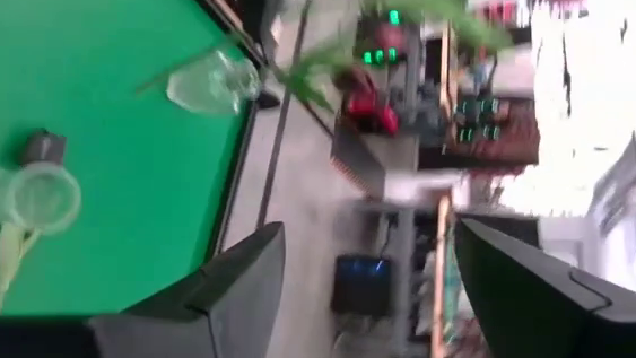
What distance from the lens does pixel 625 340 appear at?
4.9 cm

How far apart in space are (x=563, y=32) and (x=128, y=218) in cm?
469.7

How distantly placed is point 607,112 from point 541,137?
24.80 inches

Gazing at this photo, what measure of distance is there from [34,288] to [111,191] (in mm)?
128

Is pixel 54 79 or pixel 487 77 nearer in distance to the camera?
pixel 54 79

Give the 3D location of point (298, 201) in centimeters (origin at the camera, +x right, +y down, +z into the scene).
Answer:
(-13.0, 15.5, 256.2)

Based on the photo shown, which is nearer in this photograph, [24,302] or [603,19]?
[24,302]

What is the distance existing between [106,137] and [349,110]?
2.888 metres

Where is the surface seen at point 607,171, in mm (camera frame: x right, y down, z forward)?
(2895, -79, 3518)

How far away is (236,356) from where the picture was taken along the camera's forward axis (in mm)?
72

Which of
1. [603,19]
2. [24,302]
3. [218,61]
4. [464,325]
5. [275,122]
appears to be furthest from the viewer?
[603,19]

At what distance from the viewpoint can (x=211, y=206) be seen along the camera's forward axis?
61.7 cm

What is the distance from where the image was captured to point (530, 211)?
382.7 cm

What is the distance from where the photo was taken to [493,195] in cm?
403.3

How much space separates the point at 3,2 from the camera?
364mm

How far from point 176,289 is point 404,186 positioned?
4.744 metres

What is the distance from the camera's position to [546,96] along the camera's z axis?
3825 millimetres

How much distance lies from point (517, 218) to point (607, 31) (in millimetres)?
2137

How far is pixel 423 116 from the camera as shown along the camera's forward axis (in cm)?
355.4

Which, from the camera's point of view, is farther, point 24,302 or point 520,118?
point 520,118

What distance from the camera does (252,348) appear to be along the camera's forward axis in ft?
0.263

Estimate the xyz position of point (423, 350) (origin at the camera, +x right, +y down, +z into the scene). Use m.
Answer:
(0.830, 1.352, 2.857)

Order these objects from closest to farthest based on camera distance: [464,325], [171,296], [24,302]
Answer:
[171,296], [24,302], [464,325]
